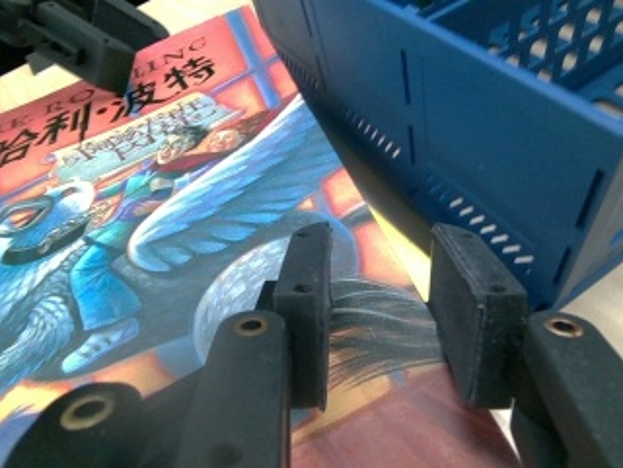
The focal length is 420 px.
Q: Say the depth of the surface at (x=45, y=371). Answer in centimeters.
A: The surface at (x=45, y=371) sits about 12.7 cm away.
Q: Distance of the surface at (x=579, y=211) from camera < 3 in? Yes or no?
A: No
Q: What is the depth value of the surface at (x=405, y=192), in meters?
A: Close to 0.218 m.
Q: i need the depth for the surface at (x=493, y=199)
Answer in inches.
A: Somewhere near 6.1 in.
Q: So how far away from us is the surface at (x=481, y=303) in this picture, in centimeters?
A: Roughly 7.2 cm from the viewpoint.
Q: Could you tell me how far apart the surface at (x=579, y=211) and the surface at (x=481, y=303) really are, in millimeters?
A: About 68 mm, straight-line.
